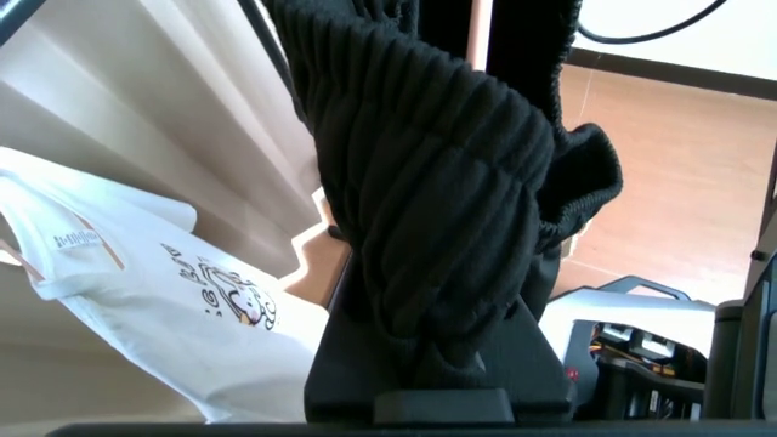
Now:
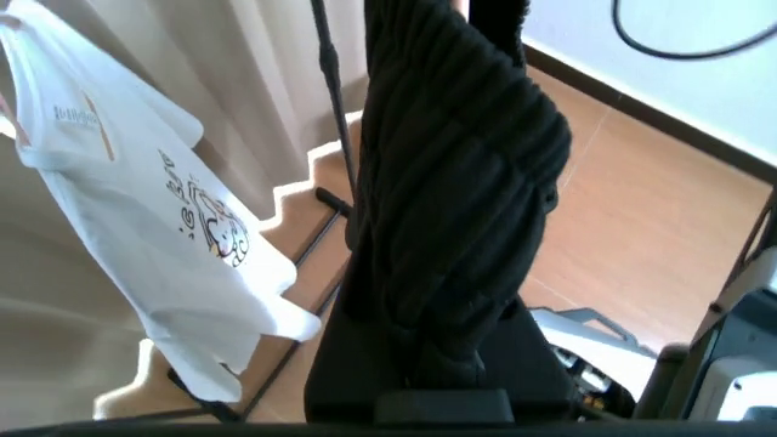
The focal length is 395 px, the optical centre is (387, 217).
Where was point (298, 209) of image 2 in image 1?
[317, 253]
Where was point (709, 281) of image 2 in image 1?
[748, 211]
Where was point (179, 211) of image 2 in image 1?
[199, 294]
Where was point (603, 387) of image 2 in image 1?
[669, 353]
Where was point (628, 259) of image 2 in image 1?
[655, 214]
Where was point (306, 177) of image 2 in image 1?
[318, 220]
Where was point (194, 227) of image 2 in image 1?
[219, 304]
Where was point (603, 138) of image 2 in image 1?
[595, 102]
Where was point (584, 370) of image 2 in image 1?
[643, 340]
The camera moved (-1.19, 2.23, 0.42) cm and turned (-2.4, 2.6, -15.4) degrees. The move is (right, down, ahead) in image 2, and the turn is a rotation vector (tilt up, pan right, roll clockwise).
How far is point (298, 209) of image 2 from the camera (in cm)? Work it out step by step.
In image 1: (317, 253)
Lens distortion: small
With the camera's turn undone = (317, 253) rotated by (2.4, -2.6, 15.4) degrees = (294, 214)
Parallax in y = 214 - 209 = 5 px, too small to triangulate
Depth ≈ 147.6 cm
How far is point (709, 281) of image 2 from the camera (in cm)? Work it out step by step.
In image 1: (748, 211)
Lens distortion: small
With the camera's turn undone = (748, 211) rotated by (2.4, -2.6, 15.4) degrees = (707, 285)
Parallax in y = 285 - 281 = 4 px, too small to triangulate
Depth ≈ 129.9 cm
